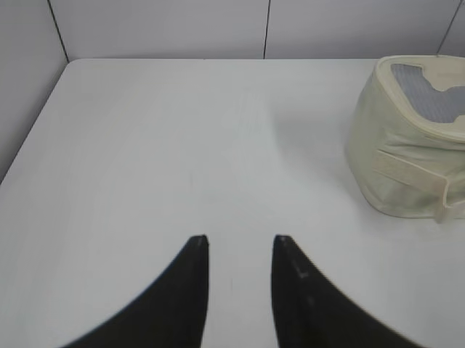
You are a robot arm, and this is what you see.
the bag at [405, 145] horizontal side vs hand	right
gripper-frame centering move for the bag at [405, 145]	0.162 meters right and 0.032 meters down
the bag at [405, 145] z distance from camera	0.348 meters
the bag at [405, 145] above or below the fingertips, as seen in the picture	above
